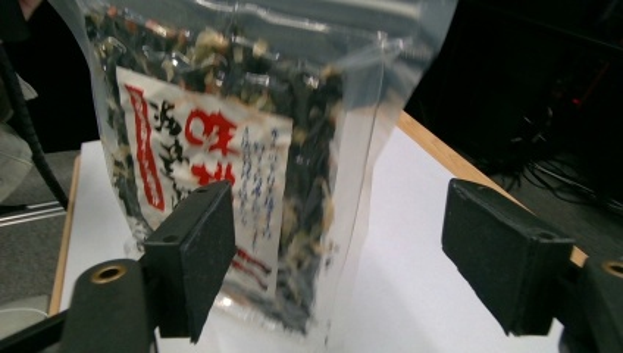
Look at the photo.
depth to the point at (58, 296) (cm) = 30
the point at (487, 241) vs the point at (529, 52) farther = point at (529, 52)
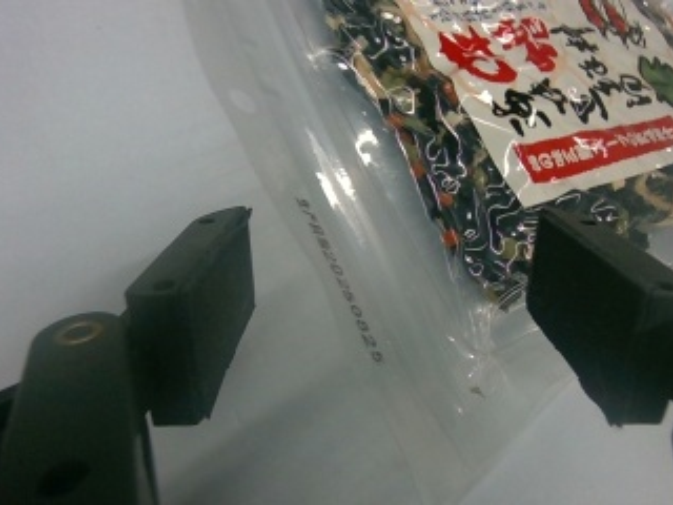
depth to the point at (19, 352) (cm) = 10
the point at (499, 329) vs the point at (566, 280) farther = point at (499, 329)
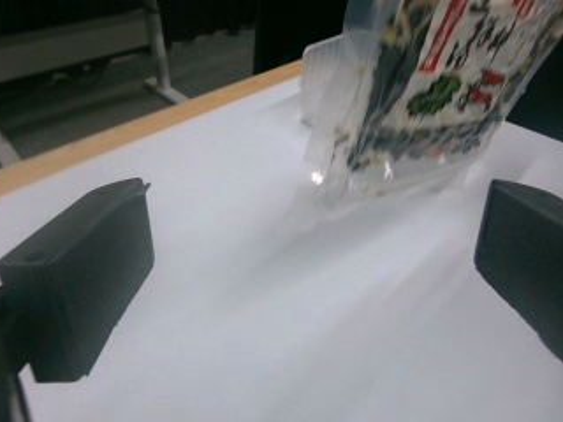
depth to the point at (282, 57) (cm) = 149
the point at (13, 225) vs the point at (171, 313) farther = point at (13, 225)
